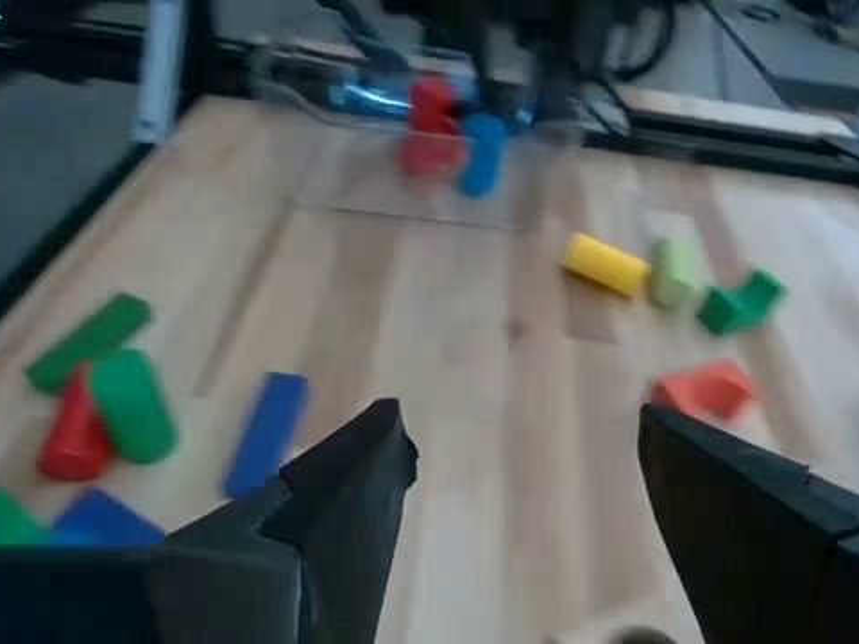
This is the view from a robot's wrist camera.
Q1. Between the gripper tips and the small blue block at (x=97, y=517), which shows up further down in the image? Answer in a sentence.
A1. In the image, the small blue block at (x=97, y=517) appears further down.

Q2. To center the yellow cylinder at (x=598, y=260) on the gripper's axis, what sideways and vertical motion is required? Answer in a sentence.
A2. To center the yellow cylinder at (x=598, y=260) on the tool axis, the gripper moves 3.2 inches right and 2.2 inches down.

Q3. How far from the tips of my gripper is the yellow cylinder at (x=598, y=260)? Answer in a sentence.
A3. Distance from the claw tips to the yellow cylinder at (x=598, y=260) is estimated at 14.0 inches.

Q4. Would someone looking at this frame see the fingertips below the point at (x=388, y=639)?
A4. No.

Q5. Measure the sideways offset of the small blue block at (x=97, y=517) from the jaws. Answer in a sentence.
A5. The left-right offset of the small blue block at (x=97, y=517) with respect to the end effector is 7.4 inches left.

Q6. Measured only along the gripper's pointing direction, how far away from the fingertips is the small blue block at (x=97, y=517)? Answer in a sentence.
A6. Only counting the approach direction, the small blue block at (x=97, y=517) is forward of the fingertip plane by 4.9 inches.

